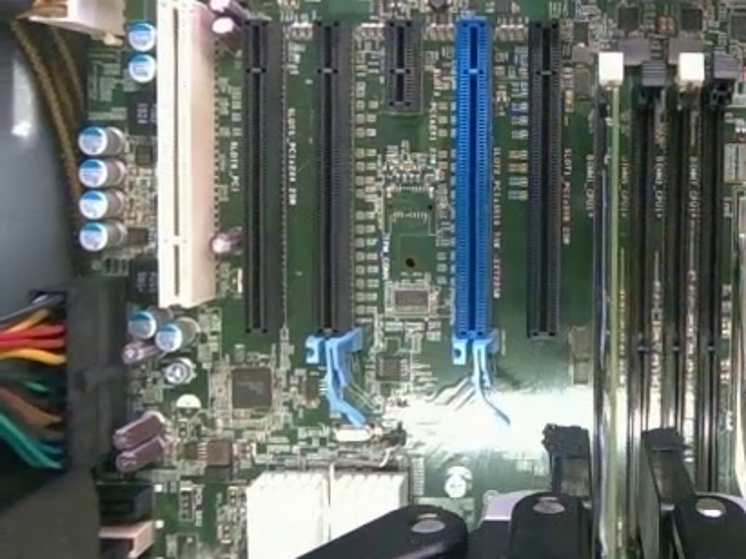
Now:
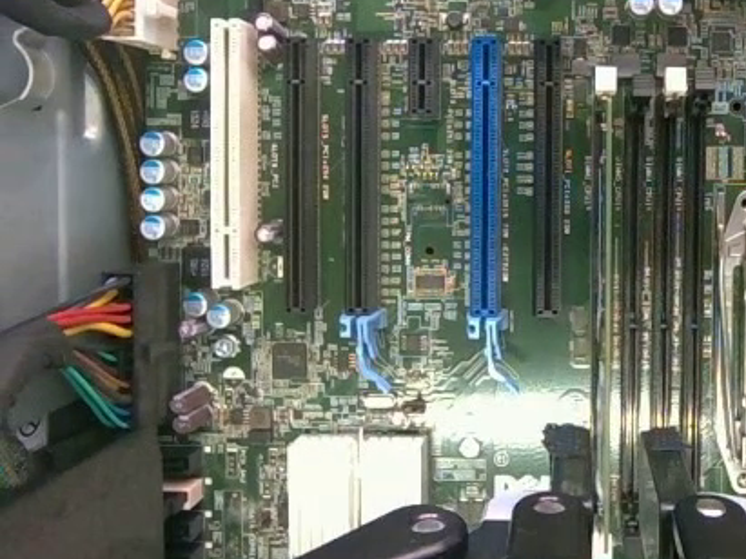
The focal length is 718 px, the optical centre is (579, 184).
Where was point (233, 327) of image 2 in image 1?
[187, 349]
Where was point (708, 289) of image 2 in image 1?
[727, 306]
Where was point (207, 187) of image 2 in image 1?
[156, 191]
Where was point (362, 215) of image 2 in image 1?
[332, 222]
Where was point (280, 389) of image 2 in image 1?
[241, 419]
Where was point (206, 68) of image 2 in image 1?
[153, 54]
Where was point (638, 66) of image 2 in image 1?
[647, 52]
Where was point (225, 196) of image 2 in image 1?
[175, 202]
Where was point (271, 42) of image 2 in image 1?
[228, 25]
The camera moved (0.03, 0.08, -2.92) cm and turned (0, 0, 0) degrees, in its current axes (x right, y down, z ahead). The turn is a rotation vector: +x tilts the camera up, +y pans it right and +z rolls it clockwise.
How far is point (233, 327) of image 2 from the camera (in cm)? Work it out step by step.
Match in image 1: (187, 349)
Lens distortion: small
Corrected for the turn = (187, 349) rotated by (0, 0, 0) degrees = (187, 349)
Shift in x = 187 - 233 = -46 px
Pixels from centre = 187 - 579 = -392 px
Depth = (focal length · move right - pixels from centre · move ahead) / shift = (718 · 0.03 - (-392) · (-2.92)) / (-46) = (21.54 - 1144.64) / (-46) = -1123.1 / (-46) = 24.4 cm
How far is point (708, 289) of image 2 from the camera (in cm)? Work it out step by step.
Match in image 1: (727, 306)
Lens distortion: small
Corrected for the turn = (727, 306) rotated by (0, 0, 0) degrees = (727, 306)
Shift in x = 727 - 708 = 19 px
Pixels from centre = 727 - 579 = 148 px
Depth = (focal length · move right - pixels from centre · move ahead) / shift = (718 · 0.03 - 148 · (-2.92)) / 19 = (21.54 - (-432.16)) / 19 = 453.7 / 19 = 23.9 cm
